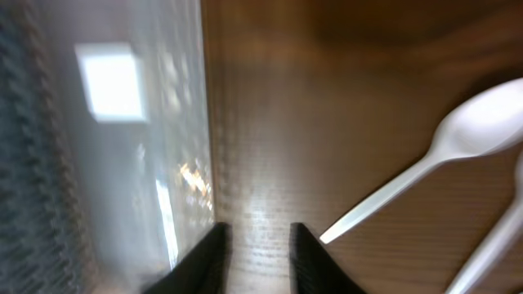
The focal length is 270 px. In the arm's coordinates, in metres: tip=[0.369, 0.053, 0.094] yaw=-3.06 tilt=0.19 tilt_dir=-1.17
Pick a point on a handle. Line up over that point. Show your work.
Handle: pixel (389, 191)
Where the gripper would land: (268, 157)
Error right in the picture ≈ 0.090 m
Error up in the picture ≈ -0.023 m
Picture right, in the arm's axes = (cos(yaw), sin(yaw)) = (cos(-3.06), sin(-3.06)) = (-0.997, -0.082)
Picture up, in the arm's axes = (-sin(yaw), cos(yaw)) = (0.082, -0.997)
Move = error right × picture right + error up × picture up = 0.090 × (-0.997, -0.082) + (-0.023) × (0.082, -0.997) = (-0.092, 0.016) m
Target = tip + move = (0.369, 0.053) + (-0.092, 0.016) = (0.277, 0.069) m
Length of the move = √((-0.092)² + 0.016²) = 0.093 m
Lined up to begin with (within 0.02 m)? 0.093 ≥ 0.02, so no
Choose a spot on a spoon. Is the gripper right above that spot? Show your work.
Spoon: pixel (480, 129)
Where the gripper would land: (268, 157)
Error right in the picture ≈ 0.141 m
Error up in the picture ≈ 0.025 m
Picture right, in the arm's axes = (cos(yaw), sin(yaw)) = (cos(-3.06), sin(-3.06)) = (-0.997, -0.082)
Picture up, in the arm's axes = (-sin(yaw), cos(yaw)) = (0.082, -0.997)
Move = error right × picture right + error up × picture up = 0.141 × (-0.997, -0.082) + 0.025 × (0.082, -0.997) = (-0.139, -0.036) m
Target = tip + move = (0.369, 0.053) + (-0.139, -0.036) = (0.230, 0.017) m
Length of the move = √((-0.139)² + (-0.036)²) = 0.144 m
Lined up (within 0.02 m)? 0.144 ≥ 0.02, so no
